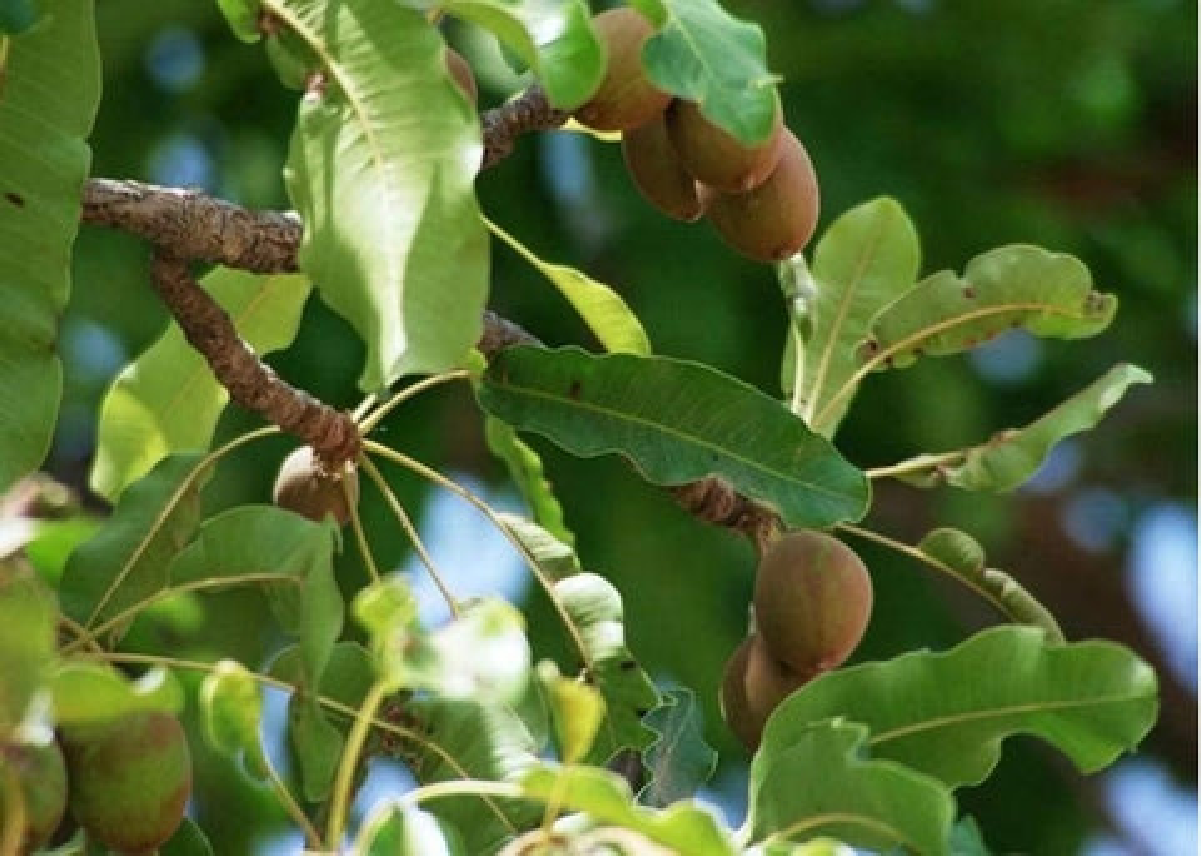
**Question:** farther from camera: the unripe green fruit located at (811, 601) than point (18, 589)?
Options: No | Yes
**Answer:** Yes

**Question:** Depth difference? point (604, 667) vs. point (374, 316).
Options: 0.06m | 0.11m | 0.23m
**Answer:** 0.23m

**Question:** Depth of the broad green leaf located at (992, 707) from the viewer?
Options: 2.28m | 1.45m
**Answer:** 1.45m

